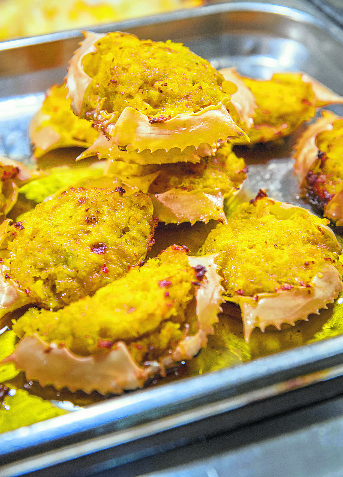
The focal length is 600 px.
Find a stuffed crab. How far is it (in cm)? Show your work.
Pixel: (124, 327)
Edges: (2, 362), (220, 285)
Size in the image = √((220 − 2)² + (362 − 285)²) = 231 px
Actual size ≈ 12.8 cm
Depth = focal length × actual size ÷ size in the image = 600 × 12.8 ÷ 231 = 33.2 cm
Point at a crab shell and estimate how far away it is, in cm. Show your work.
Pixel: (119, 354)
Edges: (26, 378), (221, 309)
Size in the image = √((221 − 26)² + (378 − 309)²) = 207 px
Actual size ≈ 11.3 cm
Depth = focal length × actual size ÷ size in the image = 600 × 11.3 ÷ 207 = 32.8 cm
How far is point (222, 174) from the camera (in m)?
0.429
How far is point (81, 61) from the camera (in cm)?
39.9
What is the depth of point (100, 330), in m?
0.330
